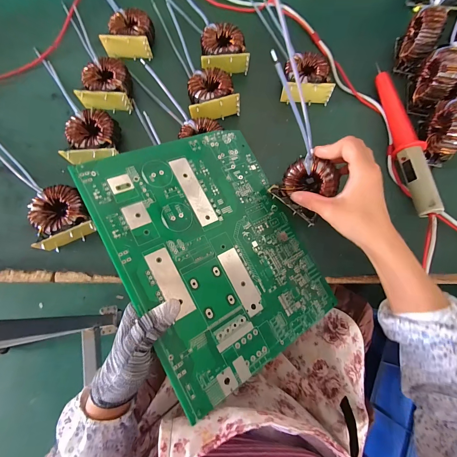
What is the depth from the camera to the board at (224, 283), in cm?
31.1
